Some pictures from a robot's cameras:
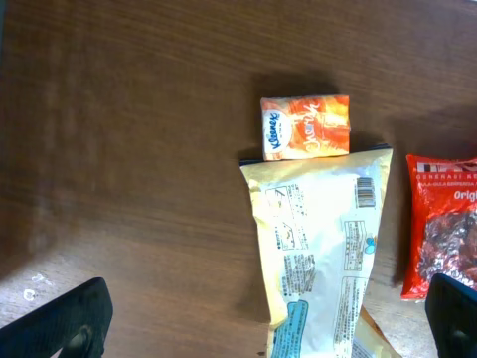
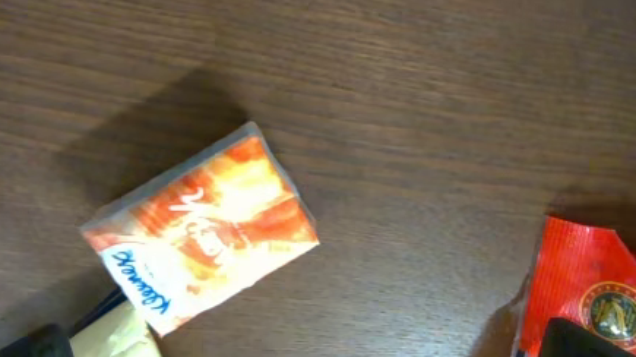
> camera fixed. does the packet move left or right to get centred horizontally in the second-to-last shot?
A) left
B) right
A) left
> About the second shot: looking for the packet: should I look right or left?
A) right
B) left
B) left
